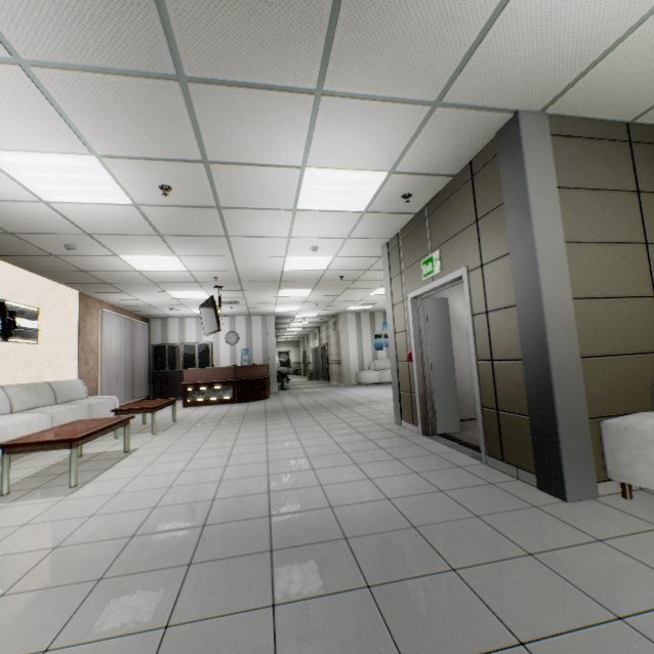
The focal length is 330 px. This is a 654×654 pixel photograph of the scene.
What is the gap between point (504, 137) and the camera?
305cm

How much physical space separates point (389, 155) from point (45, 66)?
111 inches

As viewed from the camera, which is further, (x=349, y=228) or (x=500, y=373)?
(x=349, y=228)

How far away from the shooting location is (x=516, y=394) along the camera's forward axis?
3069 millimetres

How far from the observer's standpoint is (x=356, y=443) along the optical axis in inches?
185

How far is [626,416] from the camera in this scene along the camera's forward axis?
2655 millimetres

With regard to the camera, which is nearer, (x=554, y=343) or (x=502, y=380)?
(x=554, y=343)

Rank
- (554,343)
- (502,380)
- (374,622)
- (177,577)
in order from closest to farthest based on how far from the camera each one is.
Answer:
(374,622), (177,577), (554,343), (502,380)

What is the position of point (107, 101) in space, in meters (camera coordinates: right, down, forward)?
(-1.70, -1.74, 2.53)

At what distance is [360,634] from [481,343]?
2.83 m

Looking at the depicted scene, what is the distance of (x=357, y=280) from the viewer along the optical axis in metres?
8.84

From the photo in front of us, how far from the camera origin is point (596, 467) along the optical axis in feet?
8.74

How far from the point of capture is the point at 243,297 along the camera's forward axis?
33.4 ft

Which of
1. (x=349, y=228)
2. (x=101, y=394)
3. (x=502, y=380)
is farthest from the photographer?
(x=101, y=394)

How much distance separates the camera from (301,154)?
331 centimetres

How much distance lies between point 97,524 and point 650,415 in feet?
14.7

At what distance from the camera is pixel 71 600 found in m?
1.78

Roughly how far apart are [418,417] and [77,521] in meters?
4.15

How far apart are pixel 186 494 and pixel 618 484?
3.79 meters

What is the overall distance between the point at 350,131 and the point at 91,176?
2758mm

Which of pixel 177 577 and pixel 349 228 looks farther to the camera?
pixel 349 228

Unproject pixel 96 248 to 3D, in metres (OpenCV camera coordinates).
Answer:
(-3.85, -1.31, 5.49)

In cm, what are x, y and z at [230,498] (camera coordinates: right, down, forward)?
(-89, 158, 301)
